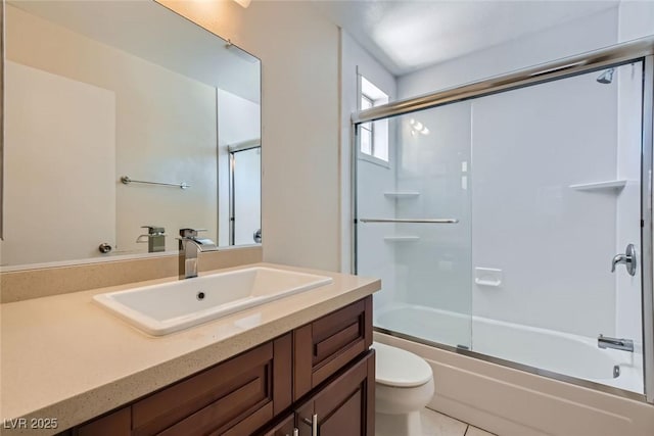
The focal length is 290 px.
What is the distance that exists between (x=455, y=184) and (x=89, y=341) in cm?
234

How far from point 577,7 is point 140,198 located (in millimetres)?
2723

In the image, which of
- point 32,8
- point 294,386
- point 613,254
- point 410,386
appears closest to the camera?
point 294,386

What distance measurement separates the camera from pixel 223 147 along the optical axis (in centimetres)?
131

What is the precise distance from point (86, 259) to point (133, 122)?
48cm

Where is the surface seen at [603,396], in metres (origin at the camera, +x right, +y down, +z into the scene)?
(1.22, 0.79, 1.29)

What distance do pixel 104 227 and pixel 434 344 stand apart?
1.75m

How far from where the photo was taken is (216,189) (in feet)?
4.21

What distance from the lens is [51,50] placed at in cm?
86

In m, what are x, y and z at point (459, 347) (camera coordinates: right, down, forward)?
(0.77, 0.76, 1.72)

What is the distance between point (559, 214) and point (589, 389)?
1253 millimetres

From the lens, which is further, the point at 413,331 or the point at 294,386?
the point at 413,331

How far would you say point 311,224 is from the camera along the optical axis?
1.77 m

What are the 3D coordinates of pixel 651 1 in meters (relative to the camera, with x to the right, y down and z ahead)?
(1.49, -1.00, 1.35)

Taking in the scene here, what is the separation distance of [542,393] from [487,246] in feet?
3.96

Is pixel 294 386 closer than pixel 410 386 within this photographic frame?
Yes

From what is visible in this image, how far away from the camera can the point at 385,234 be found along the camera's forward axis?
8.25 feet

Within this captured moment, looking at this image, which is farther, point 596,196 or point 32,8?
point 596,196

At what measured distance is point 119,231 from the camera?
3.21 ft

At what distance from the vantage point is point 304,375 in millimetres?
702

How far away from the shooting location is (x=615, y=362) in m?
1.58

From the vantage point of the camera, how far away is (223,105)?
4.28 ft

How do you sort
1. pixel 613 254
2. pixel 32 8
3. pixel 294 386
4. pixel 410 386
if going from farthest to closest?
pixel 613 254 → pixel 410 386 → pixel 32 8 → pixel 294 386
